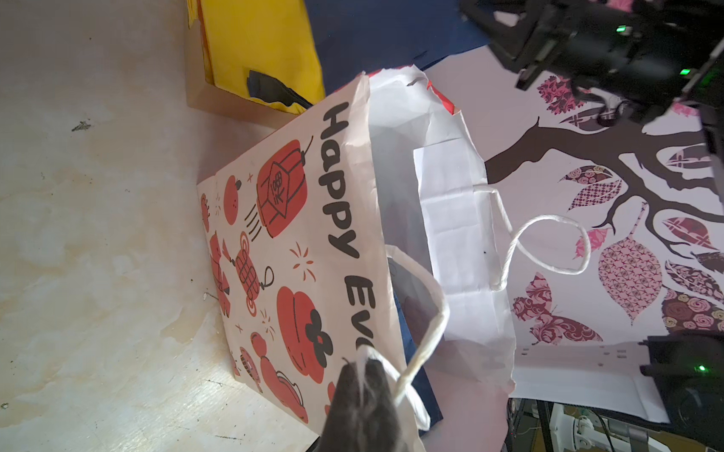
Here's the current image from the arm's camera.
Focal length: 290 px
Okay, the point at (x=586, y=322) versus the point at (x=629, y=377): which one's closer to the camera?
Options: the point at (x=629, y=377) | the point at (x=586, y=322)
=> the point at (x=629, y=377)
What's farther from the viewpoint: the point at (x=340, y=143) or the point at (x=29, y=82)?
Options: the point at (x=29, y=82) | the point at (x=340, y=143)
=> the point at (x=29, y=82)
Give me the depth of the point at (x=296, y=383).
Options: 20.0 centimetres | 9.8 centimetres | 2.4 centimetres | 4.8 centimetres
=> 20.0 centimetres
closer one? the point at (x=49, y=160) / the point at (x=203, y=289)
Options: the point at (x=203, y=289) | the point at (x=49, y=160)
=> the point at (x=49, y=160)
